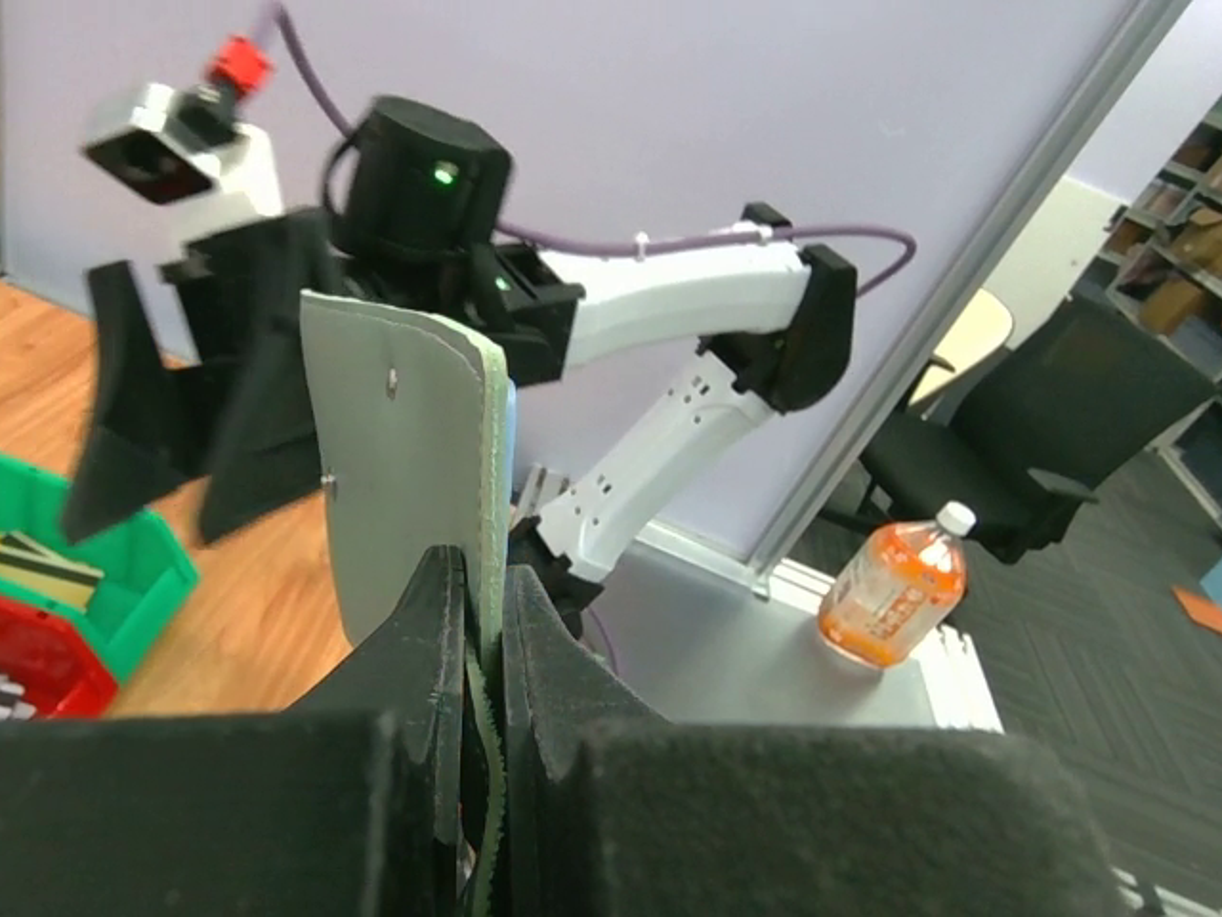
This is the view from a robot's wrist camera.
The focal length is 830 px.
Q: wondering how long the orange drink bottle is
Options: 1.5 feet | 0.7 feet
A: 0.7 feet
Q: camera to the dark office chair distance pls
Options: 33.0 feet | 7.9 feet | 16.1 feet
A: 7.9 feet
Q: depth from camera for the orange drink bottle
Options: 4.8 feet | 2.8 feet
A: 2.8 feet
